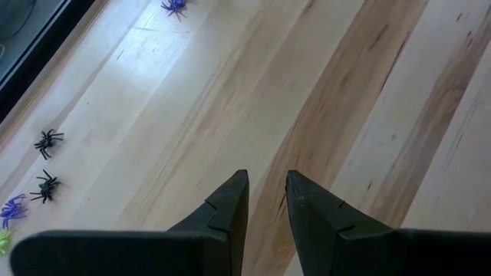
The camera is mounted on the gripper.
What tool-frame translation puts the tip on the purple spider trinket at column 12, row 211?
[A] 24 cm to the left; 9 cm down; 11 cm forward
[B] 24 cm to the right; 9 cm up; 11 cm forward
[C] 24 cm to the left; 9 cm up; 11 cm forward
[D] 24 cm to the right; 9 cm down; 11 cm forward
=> A
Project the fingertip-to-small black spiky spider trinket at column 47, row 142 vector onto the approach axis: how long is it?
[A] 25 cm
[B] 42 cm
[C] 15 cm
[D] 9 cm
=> C
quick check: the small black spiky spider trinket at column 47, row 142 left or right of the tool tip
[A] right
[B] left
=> B
